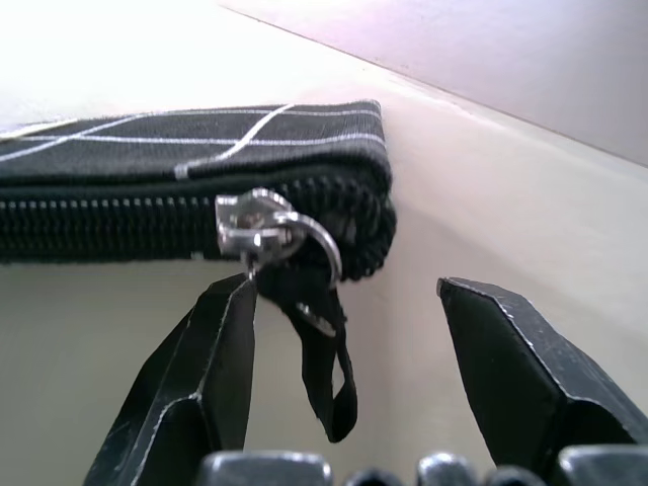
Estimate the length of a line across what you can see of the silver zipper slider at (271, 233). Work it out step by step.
True size ≈ 2.5 cm
Opposite edges: (216, 224), (336, 245)
Size in the image = √((336 - 216)² + (245 - 224)²) = 122 px
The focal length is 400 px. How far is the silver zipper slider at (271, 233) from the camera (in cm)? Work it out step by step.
Depth = focal length × true size / size in the image = 400 × 2.5 / 122 = 8.2 cm
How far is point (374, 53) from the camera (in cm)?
18.3
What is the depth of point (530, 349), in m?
0.07
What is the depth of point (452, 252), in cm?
13.0
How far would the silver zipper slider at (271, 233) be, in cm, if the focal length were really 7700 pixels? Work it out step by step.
Depth = focal length × true size / size in the image = 7700 × 2.5 / 122 = 157.8 cm
